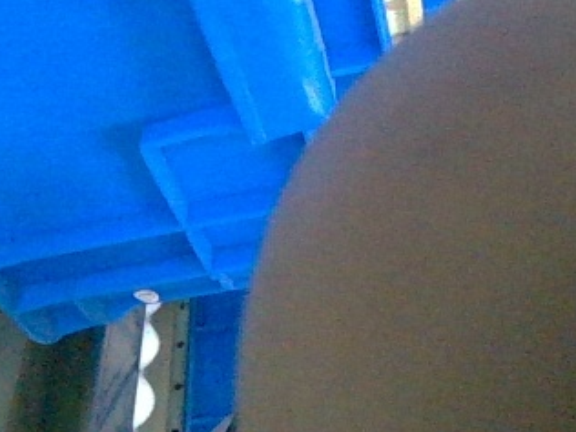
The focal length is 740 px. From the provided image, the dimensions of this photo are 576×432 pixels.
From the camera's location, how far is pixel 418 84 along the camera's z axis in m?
0.074

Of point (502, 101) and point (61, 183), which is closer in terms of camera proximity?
point (502, 101)

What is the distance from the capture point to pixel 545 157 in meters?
0.061

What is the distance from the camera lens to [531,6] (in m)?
0.071

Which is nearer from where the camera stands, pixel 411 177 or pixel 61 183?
pixel 411 177

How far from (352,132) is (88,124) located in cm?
15.0

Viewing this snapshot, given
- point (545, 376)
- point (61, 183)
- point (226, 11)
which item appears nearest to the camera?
point (545, 376)

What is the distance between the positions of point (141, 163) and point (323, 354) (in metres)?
0.163

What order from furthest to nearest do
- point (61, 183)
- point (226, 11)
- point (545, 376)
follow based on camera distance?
point (61, 183)
point (226, 11)
point (545, 376)

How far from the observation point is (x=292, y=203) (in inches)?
3.13

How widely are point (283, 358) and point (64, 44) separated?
144mm

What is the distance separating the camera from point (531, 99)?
2.52 inches

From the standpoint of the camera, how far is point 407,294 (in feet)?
0.209

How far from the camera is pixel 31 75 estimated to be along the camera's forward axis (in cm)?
19.8

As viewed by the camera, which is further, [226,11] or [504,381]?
[226,11]

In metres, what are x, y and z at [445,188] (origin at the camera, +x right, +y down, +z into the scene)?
(0.014, -0.002, 0.065)

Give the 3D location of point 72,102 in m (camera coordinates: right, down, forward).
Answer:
(-0.060, -0.032, 0.205)

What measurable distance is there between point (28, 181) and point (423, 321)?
191 mm

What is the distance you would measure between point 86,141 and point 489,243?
0.571ft

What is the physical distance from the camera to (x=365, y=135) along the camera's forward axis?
0.244 feet

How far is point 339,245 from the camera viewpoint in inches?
2.78

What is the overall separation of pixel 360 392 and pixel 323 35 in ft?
0.468

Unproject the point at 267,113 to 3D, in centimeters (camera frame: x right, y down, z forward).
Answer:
(-0.5, -2.6, 18.8)
